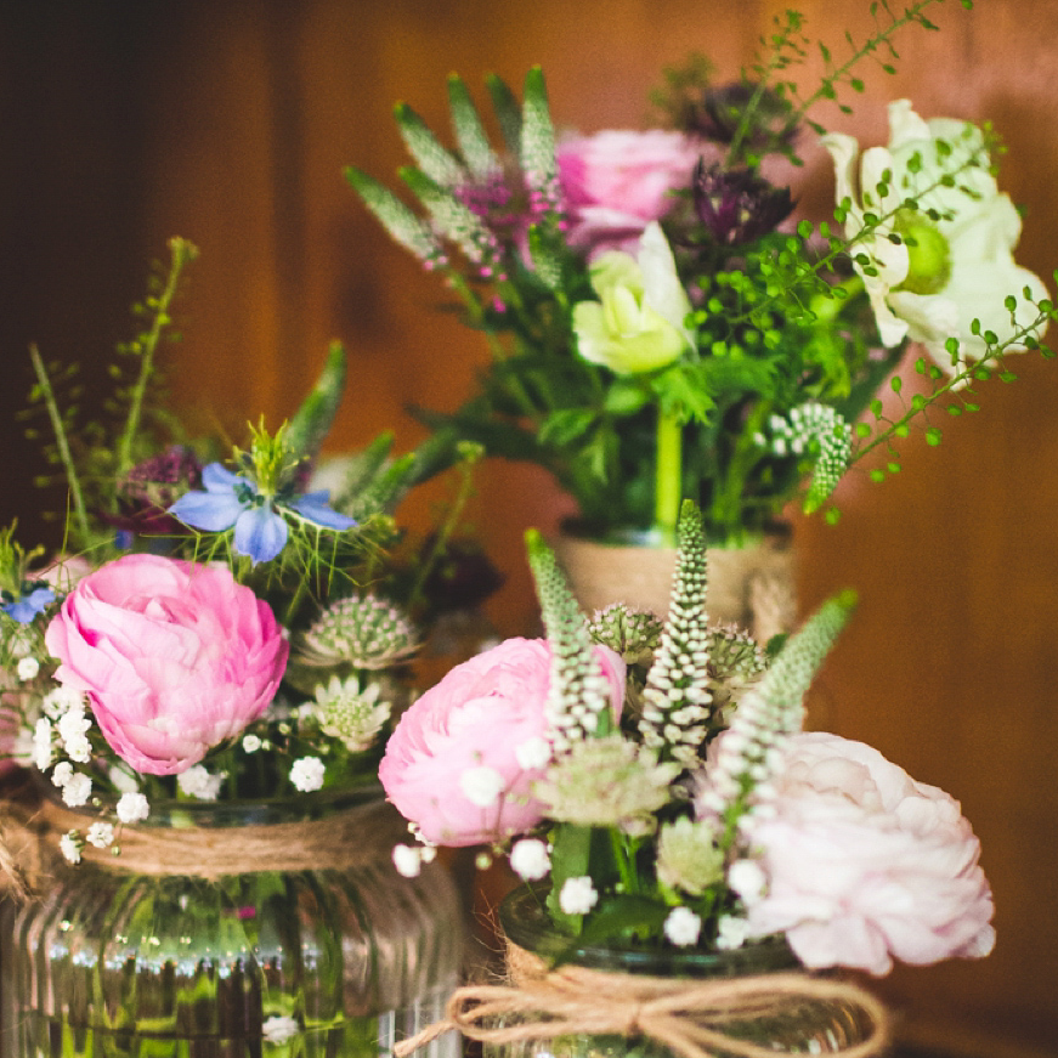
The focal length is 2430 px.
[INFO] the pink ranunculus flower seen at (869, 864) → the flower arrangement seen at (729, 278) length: 19.3 cm
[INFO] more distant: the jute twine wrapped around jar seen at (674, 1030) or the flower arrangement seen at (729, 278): the flower arrangement
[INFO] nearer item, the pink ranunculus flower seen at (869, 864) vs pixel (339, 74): the pink ranunculus flower seen at (869, 864)
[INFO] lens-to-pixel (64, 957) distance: 62.4 cm
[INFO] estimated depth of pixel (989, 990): 78.7 cm
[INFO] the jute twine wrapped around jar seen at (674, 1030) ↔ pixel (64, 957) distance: 17.6 cm
